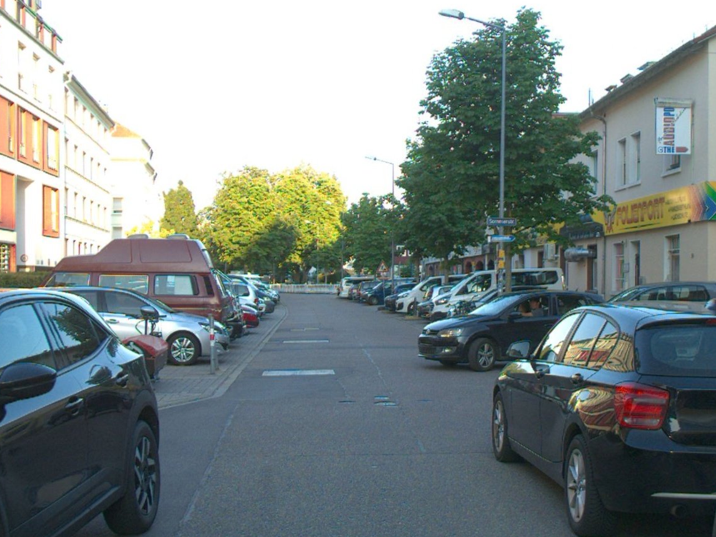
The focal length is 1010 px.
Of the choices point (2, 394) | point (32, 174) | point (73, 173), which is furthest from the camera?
point (73, 173)

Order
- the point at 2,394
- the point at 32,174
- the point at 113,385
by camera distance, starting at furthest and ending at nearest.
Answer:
the point at 32,174 > the point at 113,385 > the point at 2,394

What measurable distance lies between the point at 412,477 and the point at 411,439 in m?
1.95

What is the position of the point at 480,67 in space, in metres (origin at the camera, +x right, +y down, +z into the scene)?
(3.72, -5.81, 30.71)

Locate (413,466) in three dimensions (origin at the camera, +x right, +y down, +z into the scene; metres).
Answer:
(0.48, 1.62, 8.62)

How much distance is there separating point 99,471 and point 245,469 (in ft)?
10.5

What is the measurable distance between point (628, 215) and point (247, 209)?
4726cm

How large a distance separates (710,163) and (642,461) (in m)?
23.8

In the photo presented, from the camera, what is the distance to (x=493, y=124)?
29.4 meters

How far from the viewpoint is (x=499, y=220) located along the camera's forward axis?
28.1 m

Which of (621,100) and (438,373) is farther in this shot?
(621,100)

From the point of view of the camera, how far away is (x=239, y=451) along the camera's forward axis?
9425 mm

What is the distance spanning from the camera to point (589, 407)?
228 inches

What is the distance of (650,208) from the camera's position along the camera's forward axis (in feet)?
106

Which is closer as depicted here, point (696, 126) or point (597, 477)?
point (597, 477)

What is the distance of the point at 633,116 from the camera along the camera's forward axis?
34.5 metres

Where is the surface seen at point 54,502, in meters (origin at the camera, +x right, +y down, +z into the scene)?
(-1.45, 1.07, 4.84)

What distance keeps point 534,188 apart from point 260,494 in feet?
79.3

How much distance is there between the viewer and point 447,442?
9835mm

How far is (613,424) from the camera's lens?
5782mm

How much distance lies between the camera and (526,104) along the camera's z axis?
96.4ft

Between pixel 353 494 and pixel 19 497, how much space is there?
3353 millimetres

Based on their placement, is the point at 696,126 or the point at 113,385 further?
the point at 696,126
